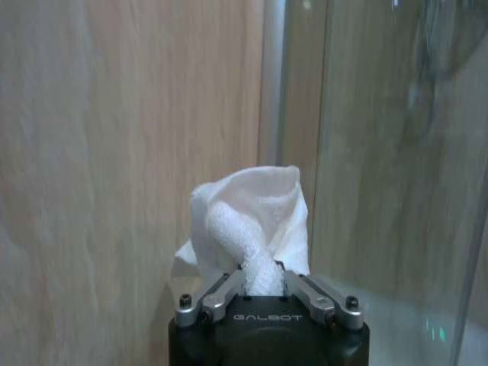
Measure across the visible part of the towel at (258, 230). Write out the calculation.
Real span ~ 10.1 cm
Edge pixels: (191, 232), (307, 230)
Apparent span = sqrt((307 - 191)**2 + (232 - 230)**2) = 116 px
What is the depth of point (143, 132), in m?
0.259
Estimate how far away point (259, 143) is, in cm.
49.9
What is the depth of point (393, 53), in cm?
43.8
